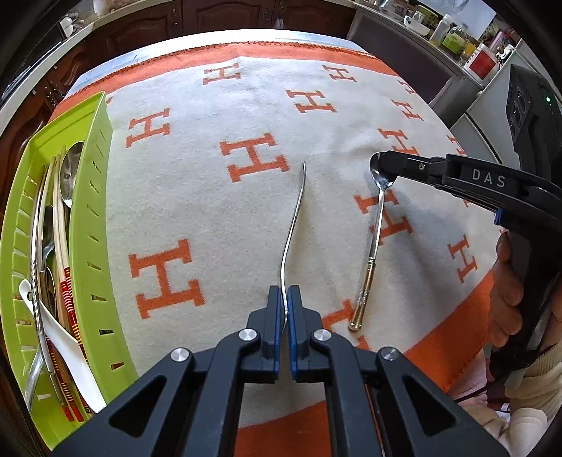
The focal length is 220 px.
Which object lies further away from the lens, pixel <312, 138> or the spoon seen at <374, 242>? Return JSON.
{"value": "pixel <312, 138>"}
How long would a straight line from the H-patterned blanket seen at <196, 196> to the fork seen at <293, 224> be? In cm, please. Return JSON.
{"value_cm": 7.3}
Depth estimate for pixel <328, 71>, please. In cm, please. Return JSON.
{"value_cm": 25.7}
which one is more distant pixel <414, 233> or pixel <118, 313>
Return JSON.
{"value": "pixel <414, 233>"}
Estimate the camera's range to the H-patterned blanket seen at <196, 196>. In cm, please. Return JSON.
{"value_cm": 14.7}
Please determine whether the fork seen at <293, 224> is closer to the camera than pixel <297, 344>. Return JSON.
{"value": false}
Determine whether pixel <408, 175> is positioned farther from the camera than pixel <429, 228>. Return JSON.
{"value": false}
